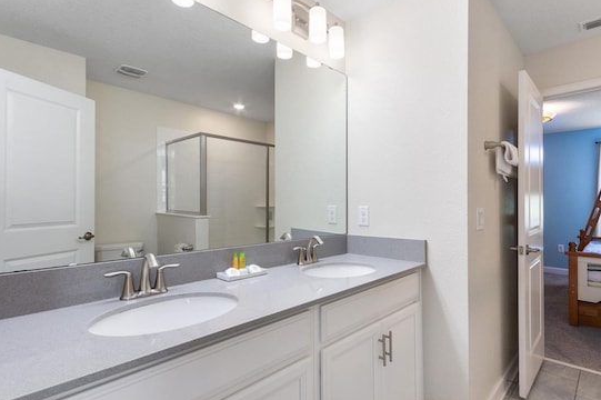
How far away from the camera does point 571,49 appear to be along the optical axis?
225cm

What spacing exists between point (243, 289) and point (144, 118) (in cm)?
76

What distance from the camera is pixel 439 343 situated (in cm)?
164

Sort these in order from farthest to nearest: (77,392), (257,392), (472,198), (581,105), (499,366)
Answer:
(581,105), (499,366), (472,198), (257,392), (77,392)

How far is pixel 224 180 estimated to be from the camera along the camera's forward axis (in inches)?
60.6

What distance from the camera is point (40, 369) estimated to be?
0.68 meters

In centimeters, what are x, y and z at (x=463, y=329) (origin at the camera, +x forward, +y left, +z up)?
(156, -79, -63)

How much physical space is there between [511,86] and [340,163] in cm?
133

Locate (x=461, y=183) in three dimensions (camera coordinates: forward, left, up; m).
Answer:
(1.54, -0.78, 0.08)

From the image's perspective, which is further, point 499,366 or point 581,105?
point 581,105

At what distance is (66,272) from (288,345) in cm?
73

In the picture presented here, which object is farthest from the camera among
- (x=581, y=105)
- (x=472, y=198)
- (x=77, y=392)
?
(x=581, y=105)

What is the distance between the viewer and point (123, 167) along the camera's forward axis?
1242mm

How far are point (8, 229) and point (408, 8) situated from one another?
6.48ft

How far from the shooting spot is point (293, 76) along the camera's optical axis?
183cm

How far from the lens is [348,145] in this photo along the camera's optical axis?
2.04m

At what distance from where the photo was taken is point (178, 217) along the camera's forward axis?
137 centimetres

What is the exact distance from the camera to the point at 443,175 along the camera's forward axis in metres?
1.60

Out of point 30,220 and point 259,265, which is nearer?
point 30,220

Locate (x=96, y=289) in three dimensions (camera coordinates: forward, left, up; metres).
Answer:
(1.11, 0.66, -0.29)

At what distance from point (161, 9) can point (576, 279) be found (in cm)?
384

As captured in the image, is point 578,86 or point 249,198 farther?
point 578,86

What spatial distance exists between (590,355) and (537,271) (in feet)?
2.94
